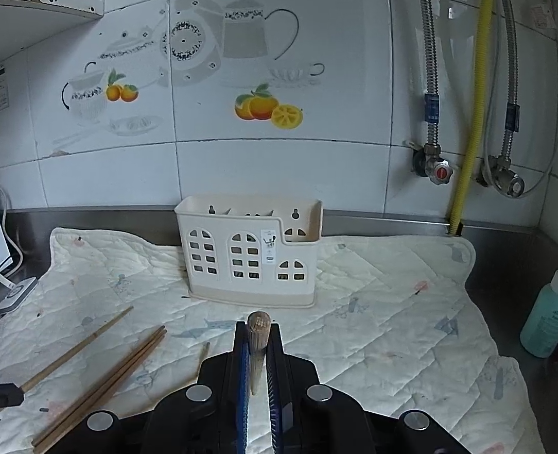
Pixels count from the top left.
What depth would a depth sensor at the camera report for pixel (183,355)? 349mm
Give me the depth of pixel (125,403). 272mm
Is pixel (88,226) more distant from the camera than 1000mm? no
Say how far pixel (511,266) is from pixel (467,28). 405mm
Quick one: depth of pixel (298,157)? 467mm
